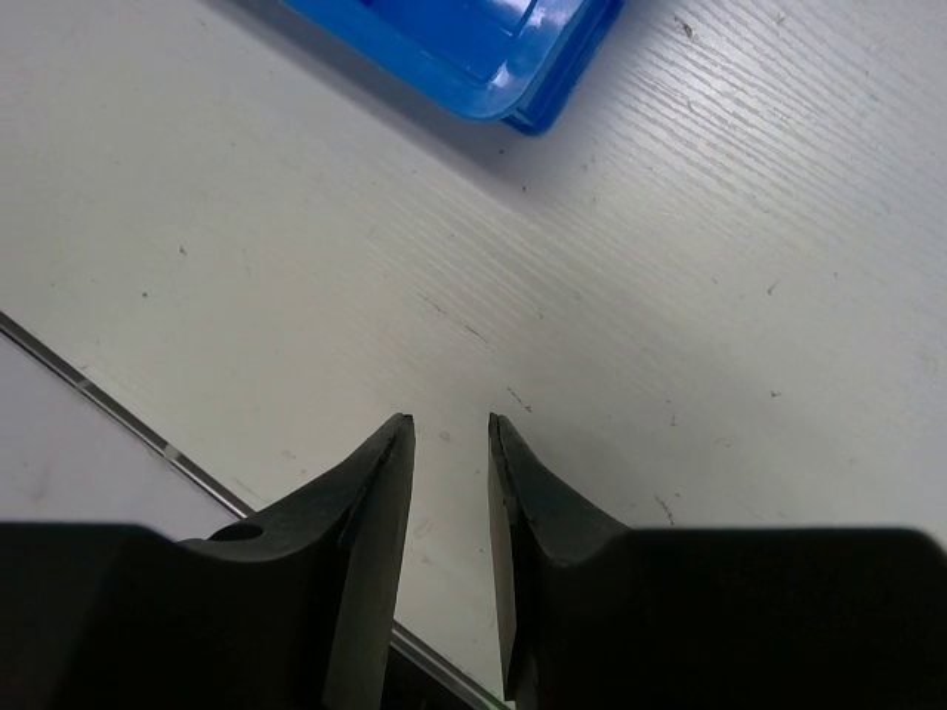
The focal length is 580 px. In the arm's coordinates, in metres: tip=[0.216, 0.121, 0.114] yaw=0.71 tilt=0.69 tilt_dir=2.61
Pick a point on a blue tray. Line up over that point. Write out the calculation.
Blue tray: pixel (530, 67)
Spot straight below the gripper: (523, 347)
Offset right in the image ≈ 0.016 m
Offset up in the image ≈ 0.089 m
Image right, in the arm's axes = (cos(yaw), sin(yaw)) = (cos(0.71), sin(0.71)) = (0.758, 0.652)
Image up, in the arm's axes = (-sin(yaw), cos(yaw)) = (-0.652, 0.758)
Move = offset right * image right + offset up * image up = 0.016 * (0.758, 0.652) + 0.089 * (-0.652, 0.758) = (-0.046, 0.078) m
Target = tip + move = (0.216, 0.121) + (-0.046, 0.078) = (0.170, 0.199) m
Length of the move = sqrt((-0.046)^2 + 0.078^2) = 0.091 m
Lined up before moving (within 0.02 m)? 0.091 >= 0.02, so no
